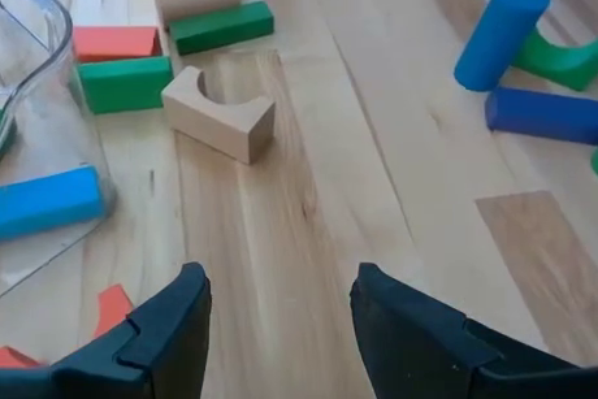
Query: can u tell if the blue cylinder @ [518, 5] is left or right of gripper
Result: right
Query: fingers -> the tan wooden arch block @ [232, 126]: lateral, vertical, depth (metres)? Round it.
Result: 0.02 left, 0.02 up and 0.14 forward
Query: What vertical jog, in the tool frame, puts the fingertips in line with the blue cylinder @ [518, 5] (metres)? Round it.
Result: 0.09 up
